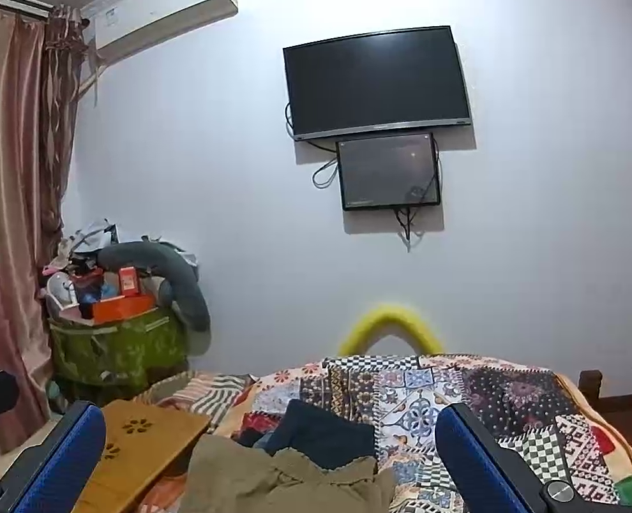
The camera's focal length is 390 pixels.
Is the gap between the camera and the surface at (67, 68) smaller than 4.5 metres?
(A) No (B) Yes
B
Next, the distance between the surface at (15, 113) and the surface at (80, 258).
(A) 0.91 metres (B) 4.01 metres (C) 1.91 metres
A
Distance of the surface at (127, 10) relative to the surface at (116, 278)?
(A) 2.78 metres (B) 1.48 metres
B
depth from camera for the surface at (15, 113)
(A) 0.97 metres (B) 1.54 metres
B
